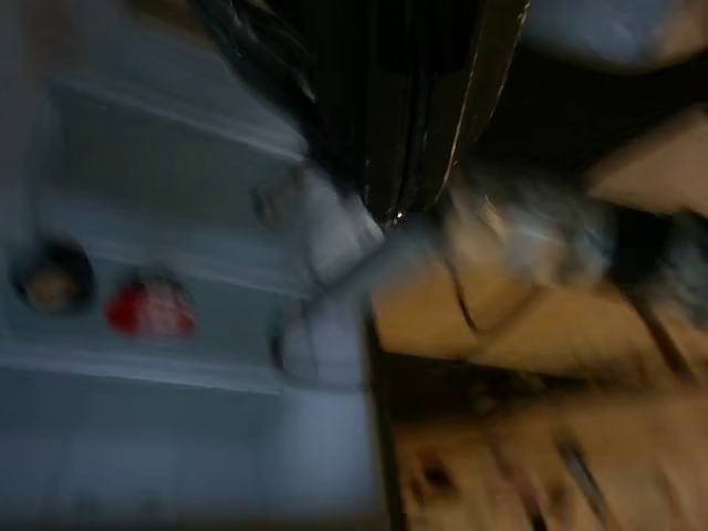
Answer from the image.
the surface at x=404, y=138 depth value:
8 centimetres
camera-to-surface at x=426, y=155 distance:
8 centimetres
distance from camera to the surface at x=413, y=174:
8 centimetres
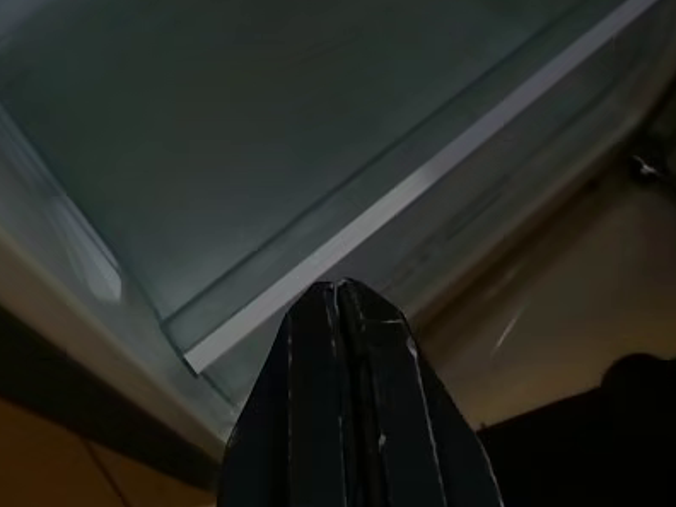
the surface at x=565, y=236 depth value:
64 centimetres
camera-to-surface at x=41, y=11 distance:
40 centimetres
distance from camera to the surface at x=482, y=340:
60 centimetres
